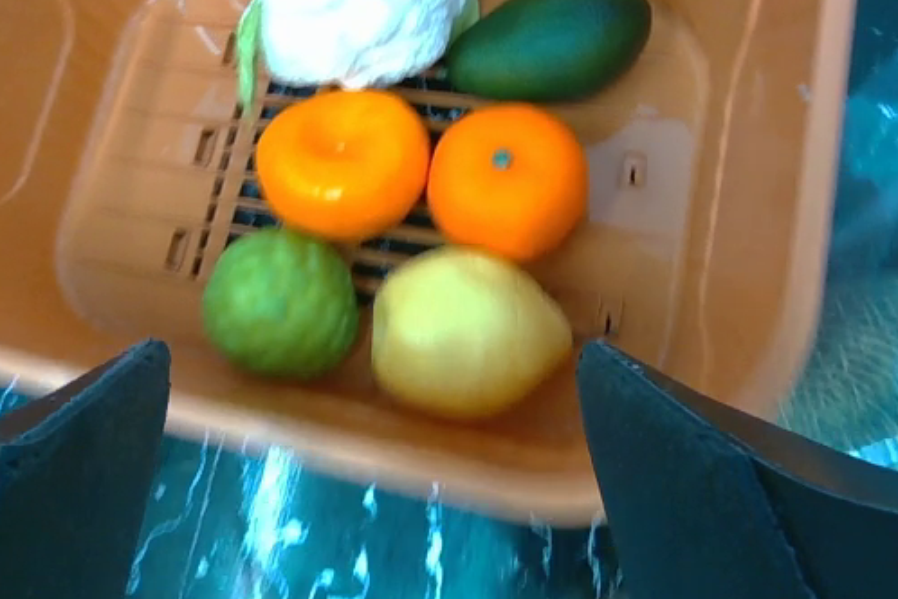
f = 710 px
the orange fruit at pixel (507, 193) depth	12.2in.
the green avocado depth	12.8in.
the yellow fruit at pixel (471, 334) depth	11.4in.
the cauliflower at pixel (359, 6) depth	12.2in.
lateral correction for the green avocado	Right.
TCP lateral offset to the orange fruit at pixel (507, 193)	2.3in right.
